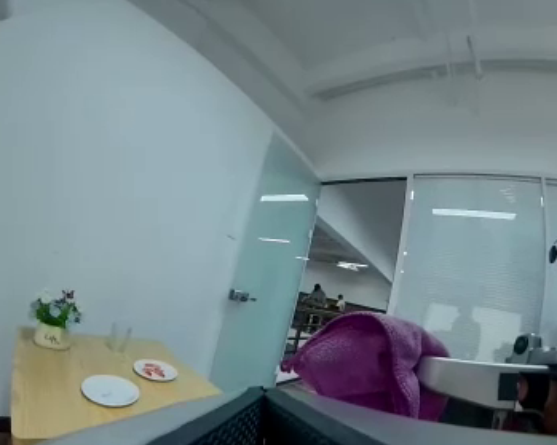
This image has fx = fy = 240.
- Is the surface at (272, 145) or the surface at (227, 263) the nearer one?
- The surface at (227, 263)
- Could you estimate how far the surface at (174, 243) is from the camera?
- 1.40 meters
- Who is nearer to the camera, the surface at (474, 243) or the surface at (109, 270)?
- The surface at (109, 270)
